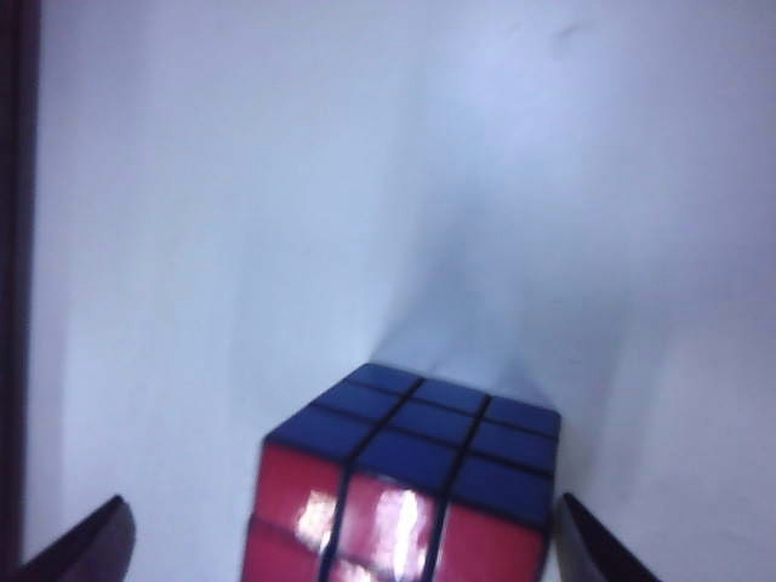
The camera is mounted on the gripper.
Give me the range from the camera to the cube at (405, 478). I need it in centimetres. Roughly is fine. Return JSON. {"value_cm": 10}
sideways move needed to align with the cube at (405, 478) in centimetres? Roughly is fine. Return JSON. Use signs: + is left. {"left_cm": -1}
